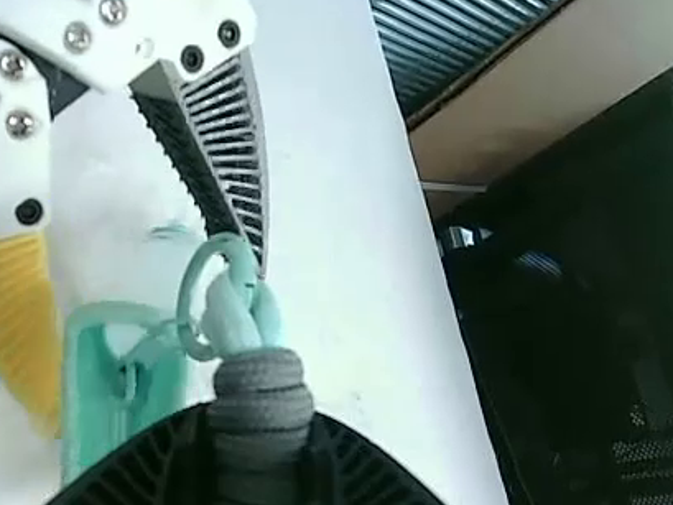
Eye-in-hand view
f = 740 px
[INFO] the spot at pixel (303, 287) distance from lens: 47.7 cm.
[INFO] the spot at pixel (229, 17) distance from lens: 15.5 cm.
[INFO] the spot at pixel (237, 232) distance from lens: 18.1 cm.
